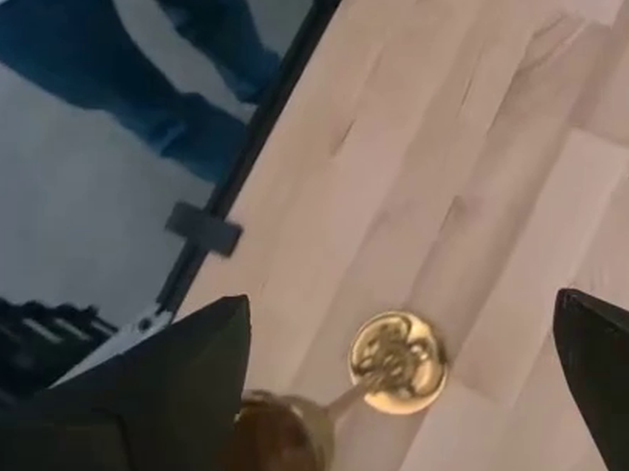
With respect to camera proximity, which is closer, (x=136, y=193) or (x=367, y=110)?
(x=367, y=110)

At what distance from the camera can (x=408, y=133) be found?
1.182 feet

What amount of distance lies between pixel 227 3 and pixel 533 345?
2.926 ft

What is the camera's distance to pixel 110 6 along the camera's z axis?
0.72 m

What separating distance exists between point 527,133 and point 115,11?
649 millimetres

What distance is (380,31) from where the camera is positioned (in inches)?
14.93

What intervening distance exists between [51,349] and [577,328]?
0.48m

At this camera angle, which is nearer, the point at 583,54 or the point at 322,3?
the point at 583,54

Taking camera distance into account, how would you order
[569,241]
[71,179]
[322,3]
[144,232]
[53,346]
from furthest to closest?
[71,179] → [144,232] → [53,346] → [322,3] → [569,241]

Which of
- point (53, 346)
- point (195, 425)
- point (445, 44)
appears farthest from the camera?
point (53, 346)

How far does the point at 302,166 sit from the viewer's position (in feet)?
1.25

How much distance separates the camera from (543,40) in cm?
34.2

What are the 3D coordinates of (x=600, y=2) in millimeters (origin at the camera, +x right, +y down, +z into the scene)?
(204, -166, 334)

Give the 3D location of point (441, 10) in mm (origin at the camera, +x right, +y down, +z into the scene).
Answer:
(96, -171, 368)

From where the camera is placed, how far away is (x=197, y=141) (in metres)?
0.95

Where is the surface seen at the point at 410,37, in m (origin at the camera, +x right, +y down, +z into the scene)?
(0.073, -0.150, 0.371)

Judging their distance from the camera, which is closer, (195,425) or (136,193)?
(195,425)

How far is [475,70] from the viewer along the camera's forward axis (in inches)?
13.91

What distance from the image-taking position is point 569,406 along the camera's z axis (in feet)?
1.00

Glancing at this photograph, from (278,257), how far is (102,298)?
1.02m

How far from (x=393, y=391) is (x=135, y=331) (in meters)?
0.20

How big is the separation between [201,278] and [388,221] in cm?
14.9

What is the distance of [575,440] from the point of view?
0.984 feet
